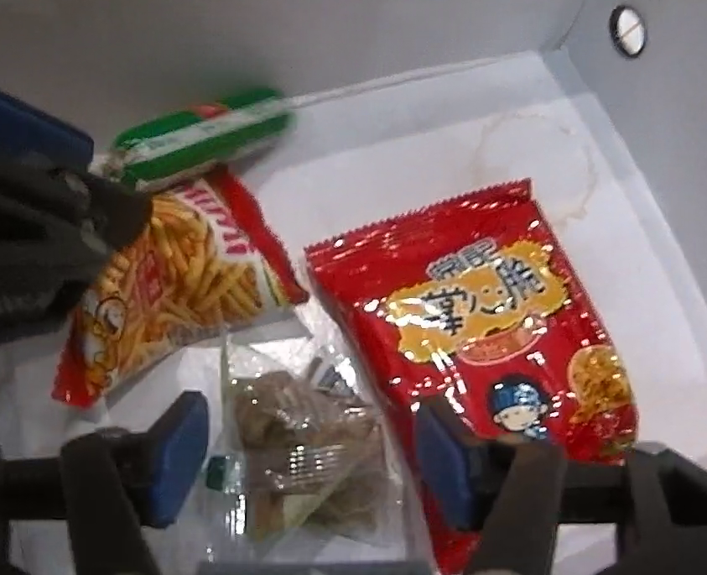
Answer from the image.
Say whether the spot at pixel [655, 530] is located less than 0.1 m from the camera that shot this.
Yes.
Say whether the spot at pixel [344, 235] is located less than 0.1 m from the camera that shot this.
No.
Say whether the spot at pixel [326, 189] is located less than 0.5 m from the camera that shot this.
Yes.
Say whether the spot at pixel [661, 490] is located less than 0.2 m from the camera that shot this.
Yes.
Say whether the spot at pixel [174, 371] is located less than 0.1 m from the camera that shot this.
No.
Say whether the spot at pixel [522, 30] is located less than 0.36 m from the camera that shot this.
Yes.
